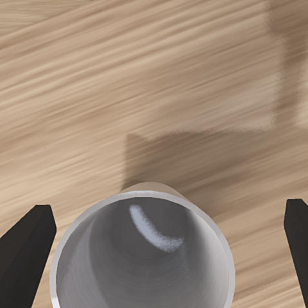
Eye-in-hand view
Check whether the distance from the camera to the cup at [142, 254] is below 100 millimetres. (Y/N)

N

Find the distance between point [150, 159] and the camera. A rough figure will do. Say it as you would aloud.

two hundred eighty-two millimetres

Depth estimate for point [198, 54], please. A rough figure will do. Say it as you would aloud.

two hundred seventy-four millimetres

Guess how far point [218, 19] is from the lens. A rough figure will do. Say it as you would aloud.

two hundred seventy-two millimetres

